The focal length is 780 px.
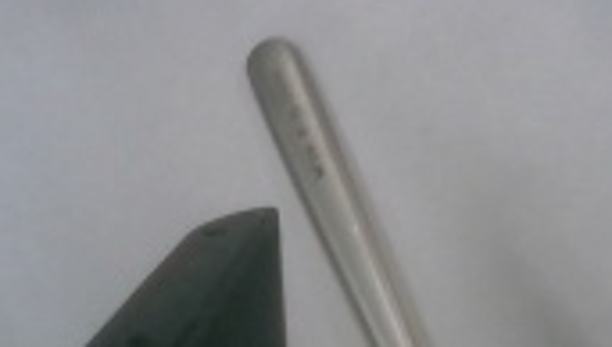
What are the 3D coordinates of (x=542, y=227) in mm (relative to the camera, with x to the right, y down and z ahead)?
(51, 11, 161)

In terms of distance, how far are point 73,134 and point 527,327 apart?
115 millimetres

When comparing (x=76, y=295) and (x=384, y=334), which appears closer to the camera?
(x=384, y=334)

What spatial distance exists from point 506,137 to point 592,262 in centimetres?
3.4

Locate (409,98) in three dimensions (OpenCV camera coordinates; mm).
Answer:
(24, -17, 178)

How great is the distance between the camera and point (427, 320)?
0.529 ft

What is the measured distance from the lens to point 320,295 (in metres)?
0.169

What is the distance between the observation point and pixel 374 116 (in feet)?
0.586

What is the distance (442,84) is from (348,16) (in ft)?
0.095

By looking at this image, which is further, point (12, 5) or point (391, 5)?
point (12, 5)

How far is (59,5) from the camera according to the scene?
0.209m

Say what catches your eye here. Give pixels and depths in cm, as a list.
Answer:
- handle (377,252): 16.7 cm

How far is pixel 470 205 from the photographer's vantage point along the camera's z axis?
6.55 inches

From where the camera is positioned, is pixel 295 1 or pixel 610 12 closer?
pixel 610 12

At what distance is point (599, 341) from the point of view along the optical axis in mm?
151

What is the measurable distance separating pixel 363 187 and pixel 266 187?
0.073ft

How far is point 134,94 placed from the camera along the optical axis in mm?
196

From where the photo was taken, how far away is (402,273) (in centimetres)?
16.6
